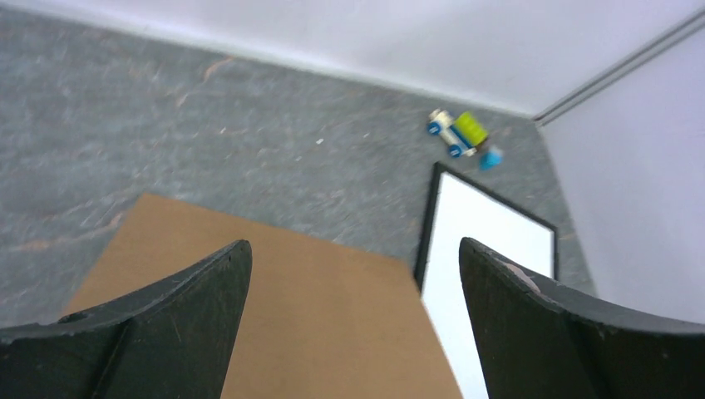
[request] What's farther from the viewpoint: the spot at (371, 173) or the spot at (173, 179)?
[reply] the spot at (371, 173)
[request] nearer the camera? the spot at (515, 46) or the spot at (289, 25)
[reply] the spot at (289, 25)
[request] Determine whether the spot at (343, 61) is positioned at a distance of less than 2 m from the camera. (yes/no)
[reply] yes
[request] How far is the spot at (27, 67) from me, looking through this camera?
[reply] about 0.46 m
[request] Judge whether the spot at (429, 314) lies more than 0.3 m away from the camera. (yes/no)
[reply] yes
